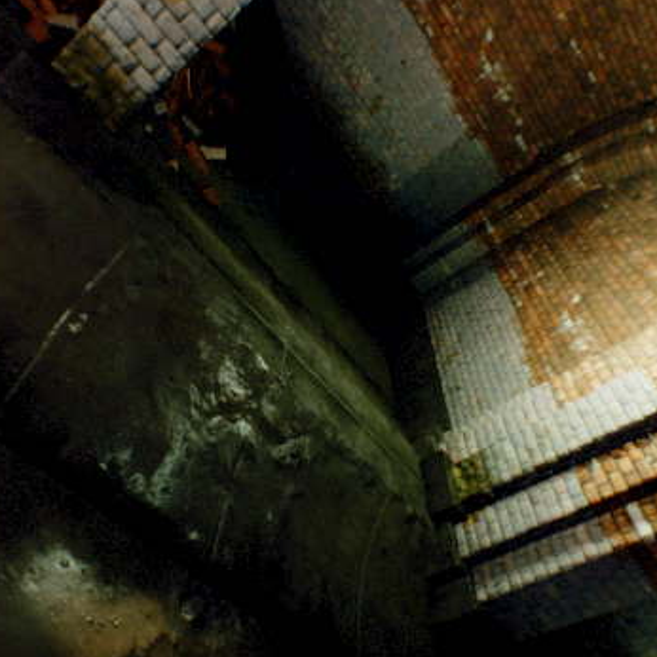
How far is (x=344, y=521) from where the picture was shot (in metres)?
4.03

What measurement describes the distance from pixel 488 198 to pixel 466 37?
78.1 inches

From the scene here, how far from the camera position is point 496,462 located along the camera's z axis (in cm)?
483

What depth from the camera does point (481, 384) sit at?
21.3ft

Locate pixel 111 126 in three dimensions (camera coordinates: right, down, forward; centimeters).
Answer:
(-115, -105, 327)

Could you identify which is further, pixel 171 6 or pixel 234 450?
pixel 234 450

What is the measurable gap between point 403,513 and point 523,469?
98cm

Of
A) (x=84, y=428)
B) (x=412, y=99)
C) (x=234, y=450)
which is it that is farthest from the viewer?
(x=412, y=99)

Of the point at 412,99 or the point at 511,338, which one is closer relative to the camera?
the point at 511,338

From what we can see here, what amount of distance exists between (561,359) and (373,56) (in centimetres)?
438

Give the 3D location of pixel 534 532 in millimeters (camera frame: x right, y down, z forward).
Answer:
(1490, 1497, 4360)

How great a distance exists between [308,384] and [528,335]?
332 cm

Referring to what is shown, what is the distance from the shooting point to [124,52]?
308 cm

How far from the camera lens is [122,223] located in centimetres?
333

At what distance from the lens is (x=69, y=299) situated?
3012 mm

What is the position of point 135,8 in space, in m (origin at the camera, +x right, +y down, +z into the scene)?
(-0.92, -1.50, 2.98)

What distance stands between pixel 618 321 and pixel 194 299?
4.26m

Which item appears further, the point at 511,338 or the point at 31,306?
the point at 511,338

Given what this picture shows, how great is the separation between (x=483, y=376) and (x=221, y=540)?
4.16 metres

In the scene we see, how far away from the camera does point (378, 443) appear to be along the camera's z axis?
4690mm

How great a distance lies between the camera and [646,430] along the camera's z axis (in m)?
4.34

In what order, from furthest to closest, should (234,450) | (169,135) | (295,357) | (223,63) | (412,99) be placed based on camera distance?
1. (412,99)
2. (223,63)
3. (169,135)
4. (295,357)
5. (234,450)

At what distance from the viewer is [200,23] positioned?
301cm
